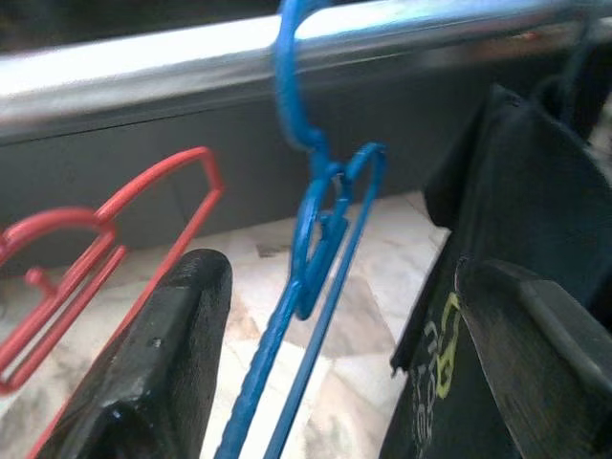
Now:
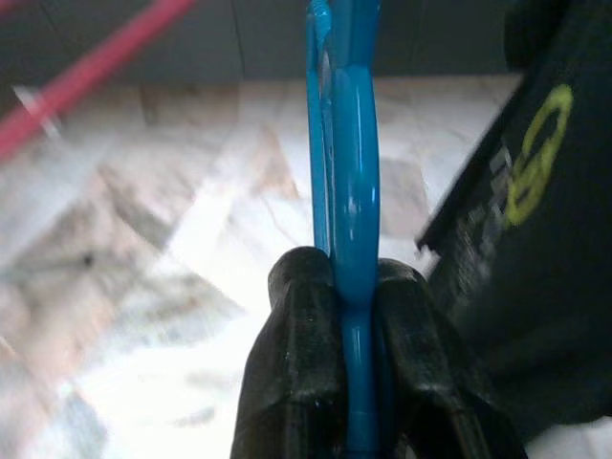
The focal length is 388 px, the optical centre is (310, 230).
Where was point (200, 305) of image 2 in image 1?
out of view
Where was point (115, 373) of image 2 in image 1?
out of view
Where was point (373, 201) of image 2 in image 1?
moved
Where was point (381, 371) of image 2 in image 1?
on the gripper
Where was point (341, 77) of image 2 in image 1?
moved
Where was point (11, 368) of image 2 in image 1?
out of view
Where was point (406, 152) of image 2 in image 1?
[350, 268]
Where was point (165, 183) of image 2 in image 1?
hidden
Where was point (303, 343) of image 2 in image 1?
on the gripper
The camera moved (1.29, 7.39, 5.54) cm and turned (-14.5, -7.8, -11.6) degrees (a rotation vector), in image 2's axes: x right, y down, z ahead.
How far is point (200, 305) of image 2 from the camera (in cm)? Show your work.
In image 1: out of view, so can't triangulate
Depth by eye ≈ 81.0 cm
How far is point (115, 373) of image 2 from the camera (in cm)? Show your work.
In image 1: out of view, so can't triangulate
Depth by eye ≈ 74.2 cm
